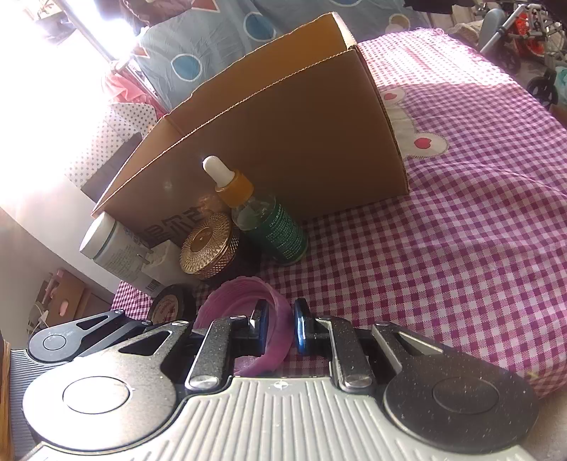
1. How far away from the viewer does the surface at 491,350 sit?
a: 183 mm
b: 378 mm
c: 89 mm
c
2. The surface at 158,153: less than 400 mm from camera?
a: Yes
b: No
a
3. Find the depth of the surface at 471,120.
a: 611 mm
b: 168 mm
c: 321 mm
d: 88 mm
b
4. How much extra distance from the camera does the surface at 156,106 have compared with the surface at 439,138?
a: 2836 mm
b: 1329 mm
b
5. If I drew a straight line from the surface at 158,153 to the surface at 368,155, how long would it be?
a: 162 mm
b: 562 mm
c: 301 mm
c
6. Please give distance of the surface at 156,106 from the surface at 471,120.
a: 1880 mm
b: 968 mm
a
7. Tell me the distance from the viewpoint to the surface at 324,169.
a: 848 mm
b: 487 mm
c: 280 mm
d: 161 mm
d
